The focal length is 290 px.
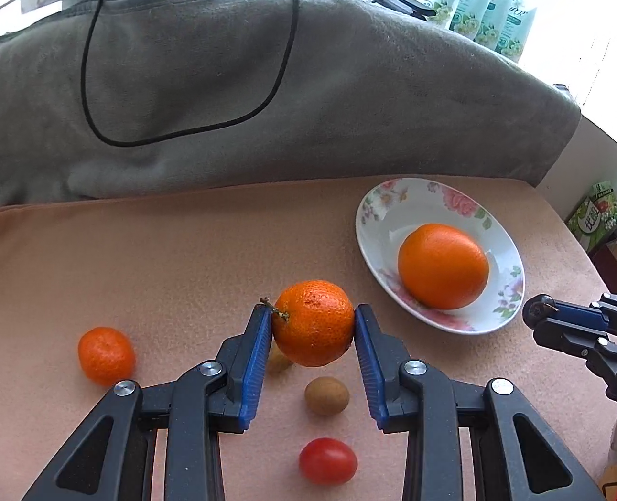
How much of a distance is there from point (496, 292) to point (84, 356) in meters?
0.330

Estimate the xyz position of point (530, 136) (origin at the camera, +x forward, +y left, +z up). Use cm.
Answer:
(31.6, -32.6, 16.4)

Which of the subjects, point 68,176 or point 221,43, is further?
point 68,176

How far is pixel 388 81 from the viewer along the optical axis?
0.212m

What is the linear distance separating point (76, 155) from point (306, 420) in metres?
0.298

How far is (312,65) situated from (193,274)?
19.0 centimetres

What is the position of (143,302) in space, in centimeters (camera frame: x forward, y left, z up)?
(19.6, 12.5, -4.0)

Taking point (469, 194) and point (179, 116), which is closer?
point (179, 116)

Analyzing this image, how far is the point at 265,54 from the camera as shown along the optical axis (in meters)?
0.184

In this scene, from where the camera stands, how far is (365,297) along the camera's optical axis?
0.761 feet

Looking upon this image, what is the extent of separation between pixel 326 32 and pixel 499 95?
22.0cm

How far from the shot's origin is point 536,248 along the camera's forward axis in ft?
1.016

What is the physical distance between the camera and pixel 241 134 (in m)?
0.221

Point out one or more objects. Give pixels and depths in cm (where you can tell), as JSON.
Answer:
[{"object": "grey blanket", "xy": [367, 101], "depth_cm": 22.1}, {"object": "cherry tomato", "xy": [327, 461], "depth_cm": 13.0}, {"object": "large orange", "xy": [443, 266], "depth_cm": 19.3}, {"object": "flowered plate", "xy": [415, 197], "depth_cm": 29.4}, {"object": "black cable", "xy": [86, 109]}, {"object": "peach cloth", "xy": [152, 264], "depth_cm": 21.7}]

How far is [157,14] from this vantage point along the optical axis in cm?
13.0

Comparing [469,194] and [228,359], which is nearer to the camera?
[228,359]

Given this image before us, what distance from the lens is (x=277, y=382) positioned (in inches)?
7.09

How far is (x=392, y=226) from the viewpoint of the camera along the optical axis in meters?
0.273
